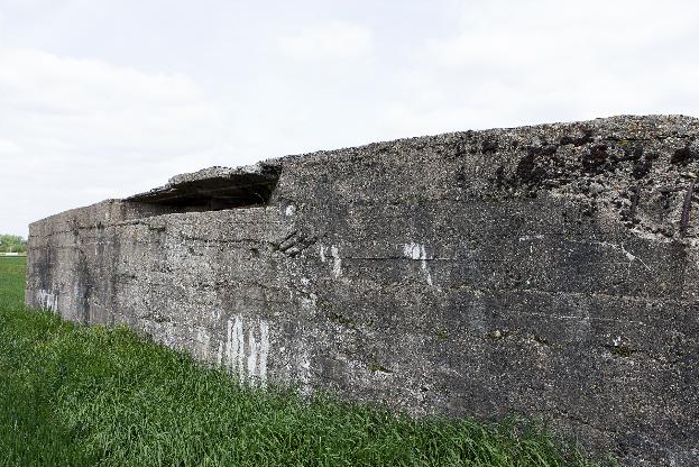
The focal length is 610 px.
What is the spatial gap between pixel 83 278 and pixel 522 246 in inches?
255

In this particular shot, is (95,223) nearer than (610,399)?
No

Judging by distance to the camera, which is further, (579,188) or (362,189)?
(362,189)

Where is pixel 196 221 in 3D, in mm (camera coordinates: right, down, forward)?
(-1282, -100, 5136)

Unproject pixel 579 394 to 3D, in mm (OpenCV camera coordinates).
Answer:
(1055, 738, 2787)

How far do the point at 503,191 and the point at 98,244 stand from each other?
5722 millimetres

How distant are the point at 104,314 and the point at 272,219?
371cm

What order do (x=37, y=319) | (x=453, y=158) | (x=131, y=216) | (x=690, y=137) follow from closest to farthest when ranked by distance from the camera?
(x=690, y=137)
(x=453, y=158)
(x=131, y=216)
(x=37, y=319)

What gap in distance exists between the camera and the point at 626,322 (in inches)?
106

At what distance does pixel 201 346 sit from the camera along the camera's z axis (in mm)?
5018

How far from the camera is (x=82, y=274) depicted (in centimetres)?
786

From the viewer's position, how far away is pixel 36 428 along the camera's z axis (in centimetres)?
371

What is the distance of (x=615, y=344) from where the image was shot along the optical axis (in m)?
2.71

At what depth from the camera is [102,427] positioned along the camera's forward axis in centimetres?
369

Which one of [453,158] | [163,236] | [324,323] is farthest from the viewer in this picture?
[163,236]

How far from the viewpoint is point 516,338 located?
2969 millimetres

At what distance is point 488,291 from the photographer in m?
3.07

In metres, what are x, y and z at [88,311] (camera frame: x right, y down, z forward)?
(-3.23, 0.96, 7.59)

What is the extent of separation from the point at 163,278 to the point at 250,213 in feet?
5.57

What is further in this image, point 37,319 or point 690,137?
point 37,319

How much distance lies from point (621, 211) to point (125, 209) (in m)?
5.49

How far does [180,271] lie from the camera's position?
5.40 metres

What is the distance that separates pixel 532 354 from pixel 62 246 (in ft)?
25.3
